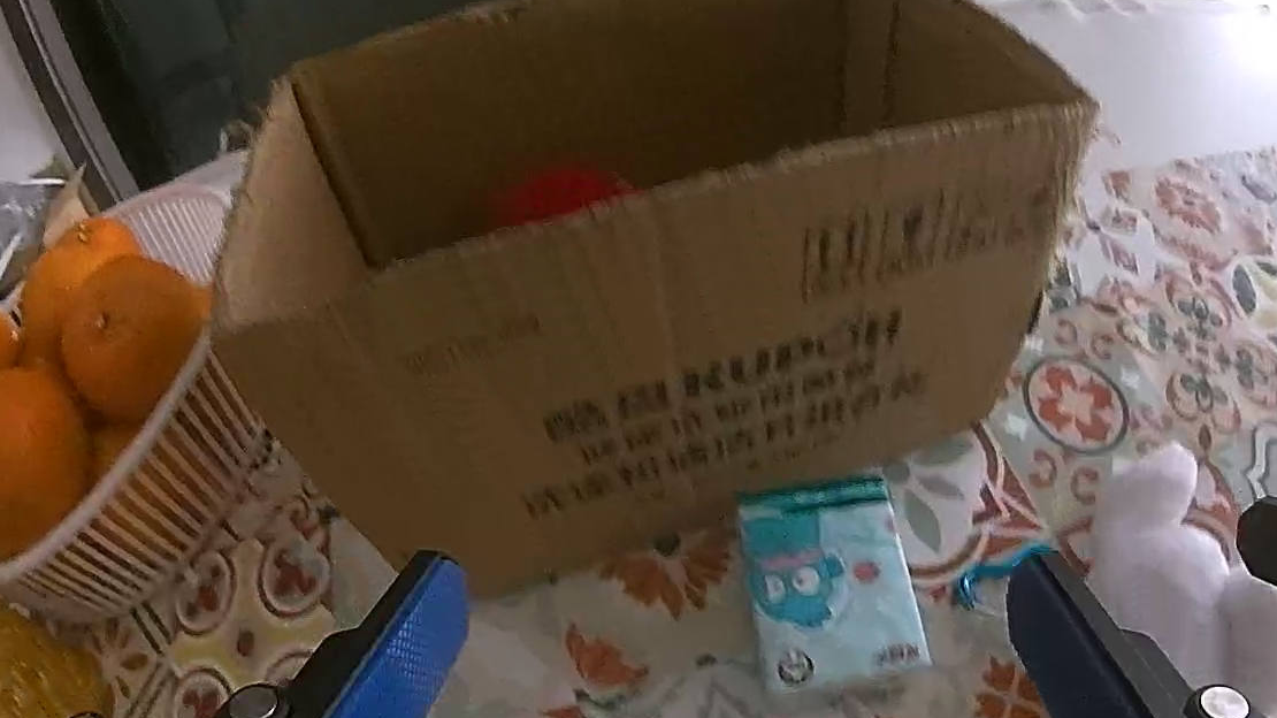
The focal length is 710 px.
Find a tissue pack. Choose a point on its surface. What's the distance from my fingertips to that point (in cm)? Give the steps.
Where the fingertips would meet: at (735, 548), depth ~ 13.1 cm
Tissue pack: at (838, 623), depth ~ 20.1 cm
Forward = object depth - fingertip depth = 20.1 - 13.1 = 7.0 cm
Right of the fingertips ~ 3.0 cm
Down from the fingertips ~ 4.3 cm
Total distance = sqrt(forward**2 + right**2 + down**2) = sqrt(7.0**2 + 3.0**2 + 4.3**2) = 8.7 cm
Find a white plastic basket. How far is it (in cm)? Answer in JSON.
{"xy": [147, 518], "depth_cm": 20.5}
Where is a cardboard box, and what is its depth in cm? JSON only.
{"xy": [850, 154], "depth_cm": 14.3}
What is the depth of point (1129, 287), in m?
0.325
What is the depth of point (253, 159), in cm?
16.2
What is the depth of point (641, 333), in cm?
16.0
